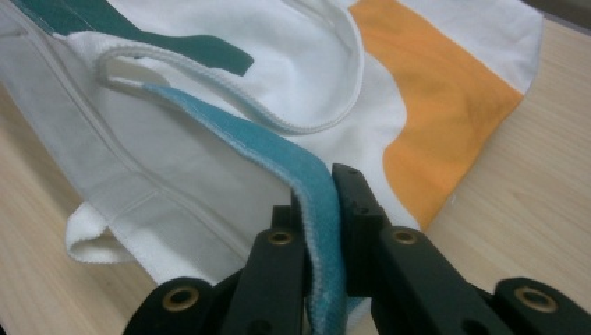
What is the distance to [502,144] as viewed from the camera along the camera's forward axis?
23.8 cm

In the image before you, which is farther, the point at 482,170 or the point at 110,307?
the point at 482,170

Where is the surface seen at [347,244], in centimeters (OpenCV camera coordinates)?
(1.4, 2.0, 7.8)

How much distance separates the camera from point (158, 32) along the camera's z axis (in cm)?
23.7

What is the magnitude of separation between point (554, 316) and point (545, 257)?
174mm

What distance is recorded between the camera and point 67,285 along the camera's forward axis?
14.5cm

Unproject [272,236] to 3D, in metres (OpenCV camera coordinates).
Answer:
(-0.005, 0.016, 0.072)

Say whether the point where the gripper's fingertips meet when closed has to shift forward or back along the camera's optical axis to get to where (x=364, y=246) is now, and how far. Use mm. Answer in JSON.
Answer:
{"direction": "back", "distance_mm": 36}

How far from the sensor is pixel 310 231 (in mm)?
79

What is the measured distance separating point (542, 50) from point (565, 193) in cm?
21.0

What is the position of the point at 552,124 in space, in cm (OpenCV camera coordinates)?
(22.3, -3.7, 26.0)

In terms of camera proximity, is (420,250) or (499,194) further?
(499,194)

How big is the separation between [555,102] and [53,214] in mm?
402

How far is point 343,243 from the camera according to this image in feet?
0.265

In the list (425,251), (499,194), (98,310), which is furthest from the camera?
(499,194)

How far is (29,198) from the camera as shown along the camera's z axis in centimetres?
16.9

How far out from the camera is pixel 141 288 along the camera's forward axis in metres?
0.144

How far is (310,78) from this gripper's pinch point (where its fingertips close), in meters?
0.143

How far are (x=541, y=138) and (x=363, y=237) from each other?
0.839 ft

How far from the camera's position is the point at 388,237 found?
7.0 cm

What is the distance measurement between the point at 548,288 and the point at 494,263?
0.141 m

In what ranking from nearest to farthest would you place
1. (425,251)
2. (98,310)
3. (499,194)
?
(425,251)
(98,310)
(499,194)

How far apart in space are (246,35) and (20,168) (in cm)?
17.7

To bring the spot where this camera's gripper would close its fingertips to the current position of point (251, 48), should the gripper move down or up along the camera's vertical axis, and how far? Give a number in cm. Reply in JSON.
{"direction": "up", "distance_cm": 10.2}

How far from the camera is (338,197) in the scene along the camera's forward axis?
0.089 metres

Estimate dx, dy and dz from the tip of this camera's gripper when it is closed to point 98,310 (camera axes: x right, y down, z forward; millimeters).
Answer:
(-101, 60, 28)

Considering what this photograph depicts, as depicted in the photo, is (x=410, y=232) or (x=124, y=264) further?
(x=124, y=264)
